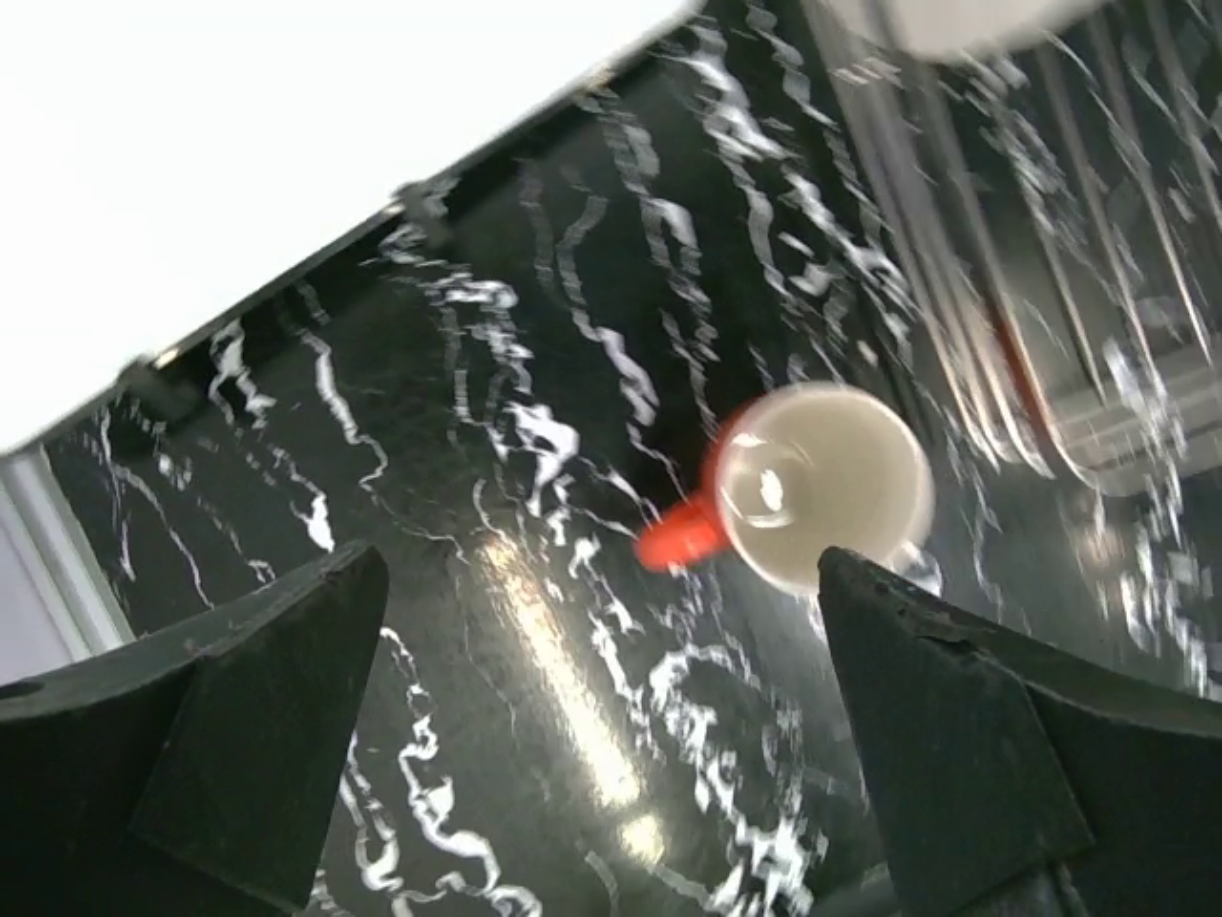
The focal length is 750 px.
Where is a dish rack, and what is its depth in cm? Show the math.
Location: (1041, 172)
Edges: (1012, 48), (1012, 459)
Apparent span = 459 - 48 = 411 px
Physical span: about 21.8 cm
Depth = focal length * physical span / apparent span = 750 * 21.8 / 411 = 39.8 cm
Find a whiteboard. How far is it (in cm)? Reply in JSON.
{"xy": [193, 148], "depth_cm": 30.8}
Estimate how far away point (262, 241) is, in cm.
33.3
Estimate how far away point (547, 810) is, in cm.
39.2
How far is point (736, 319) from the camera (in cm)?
38.9
